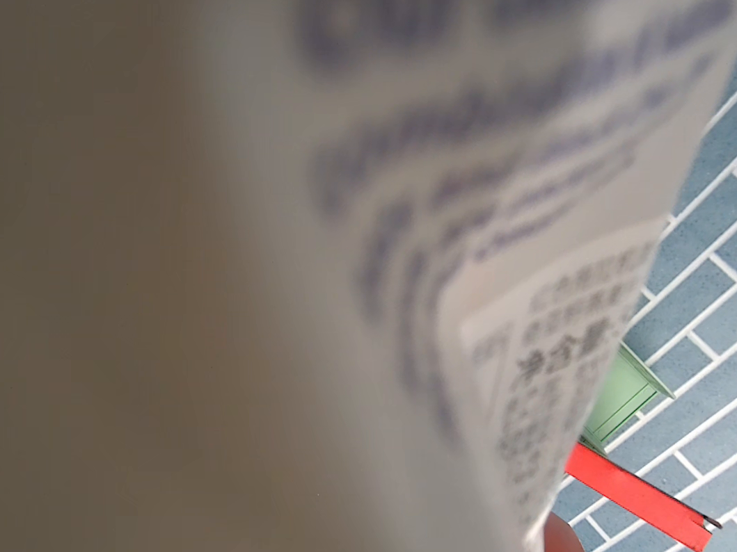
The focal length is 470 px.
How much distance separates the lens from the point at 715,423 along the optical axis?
1.529ft

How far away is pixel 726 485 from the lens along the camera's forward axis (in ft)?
1.53

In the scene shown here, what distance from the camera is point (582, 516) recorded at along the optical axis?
541 millimetres

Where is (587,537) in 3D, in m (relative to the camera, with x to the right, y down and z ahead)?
(0.276, 0.306, 0.541)

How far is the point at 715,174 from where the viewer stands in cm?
47.1

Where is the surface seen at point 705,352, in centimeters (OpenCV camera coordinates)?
(35.5, 7.5, 47.2)

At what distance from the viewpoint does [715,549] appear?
47.5 cm

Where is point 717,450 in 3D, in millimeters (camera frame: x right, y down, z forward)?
(376, 174, 468)

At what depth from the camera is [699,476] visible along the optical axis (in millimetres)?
478

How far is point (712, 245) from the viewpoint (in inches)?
18.58

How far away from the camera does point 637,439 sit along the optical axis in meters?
0.51

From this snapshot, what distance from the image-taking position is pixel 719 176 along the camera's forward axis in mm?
469
